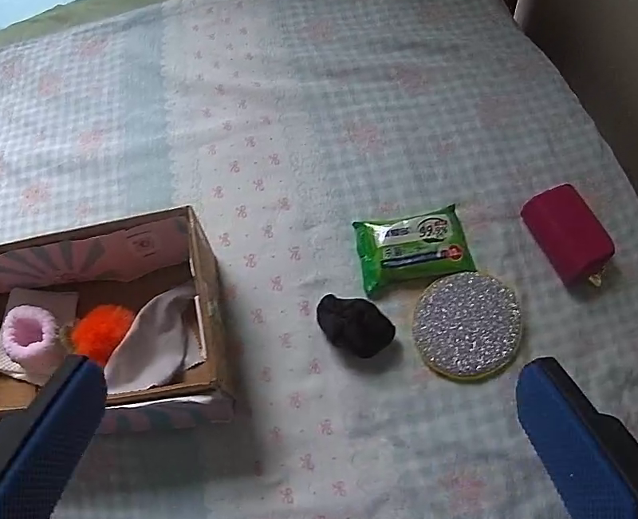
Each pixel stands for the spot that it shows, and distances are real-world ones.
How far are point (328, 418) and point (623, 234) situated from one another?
15.20 inches

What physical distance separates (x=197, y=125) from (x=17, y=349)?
1.140ft

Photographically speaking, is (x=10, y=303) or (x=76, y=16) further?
(x=76, y=16)

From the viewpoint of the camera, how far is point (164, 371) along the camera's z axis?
17.73 inches

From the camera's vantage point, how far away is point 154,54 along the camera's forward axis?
651 mm

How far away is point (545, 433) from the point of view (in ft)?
0.32

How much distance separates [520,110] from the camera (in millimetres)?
571

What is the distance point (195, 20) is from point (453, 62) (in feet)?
1.29

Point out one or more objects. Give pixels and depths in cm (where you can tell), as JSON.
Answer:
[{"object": "white cloth", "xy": [155, 340], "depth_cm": 46.2}, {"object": "pink fuzzy ring", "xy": [28, 330]}, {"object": "orange pompom", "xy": [97, 328], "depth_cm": 43.1}, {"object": "green wipes pack", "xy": [415, 246], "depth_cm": 48.2}, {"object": "black scrunchie", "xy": [355, 326], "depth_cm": 44.1}, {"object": "red pouch", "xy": [568, 234], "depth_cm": 46.1}]

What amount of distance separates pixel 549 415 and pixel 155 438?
42.8 cm

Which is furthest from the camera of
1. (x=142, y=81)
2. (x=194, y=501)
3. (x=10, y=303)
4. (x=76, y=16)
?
(x=76, y=16)

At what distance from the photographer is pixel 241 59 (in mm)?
633

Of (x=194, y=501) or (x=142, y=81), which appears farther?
(x=142, y=81)

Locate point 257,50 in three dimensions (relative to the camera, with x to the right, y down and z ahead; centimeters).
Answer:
(-8.5, -29.0, 63.7)

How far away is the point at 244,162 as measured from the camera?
56.6 centimetres

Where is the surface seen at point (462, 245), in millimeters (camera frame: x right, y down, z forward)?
(148, -13, 490)

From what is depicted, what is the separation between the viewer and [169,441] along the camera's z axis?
0.44 metres

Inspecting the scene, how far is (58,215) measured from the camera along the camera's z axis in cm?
55.3
